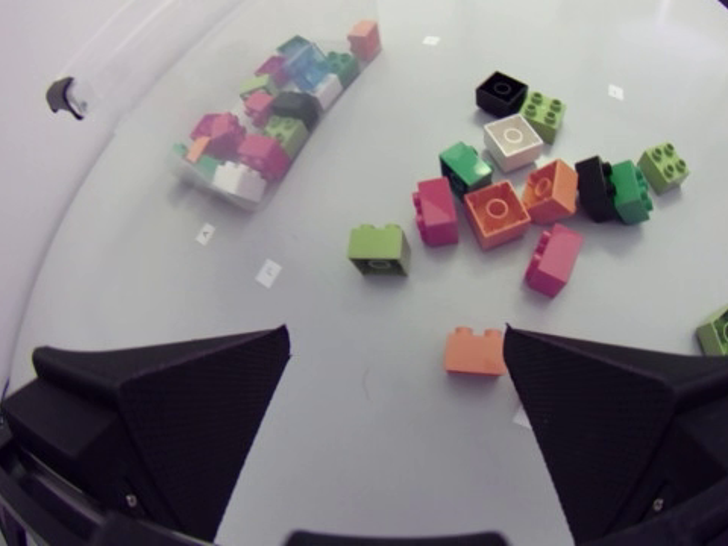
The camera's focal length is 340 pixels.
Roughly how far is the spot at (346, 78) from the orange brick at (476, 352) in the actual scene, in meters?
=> 0.264 m
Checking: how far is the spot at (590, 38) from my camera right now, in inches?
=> 9.7 in
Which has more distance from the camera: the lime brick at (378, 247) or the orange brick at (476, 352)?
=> the lime brick
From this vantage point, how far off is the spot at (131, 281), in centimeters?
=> 29.6 cm
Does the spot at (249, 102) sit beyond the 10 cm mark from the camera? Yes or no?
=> yes
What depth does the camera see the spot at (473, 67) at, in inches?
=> 10.5 in
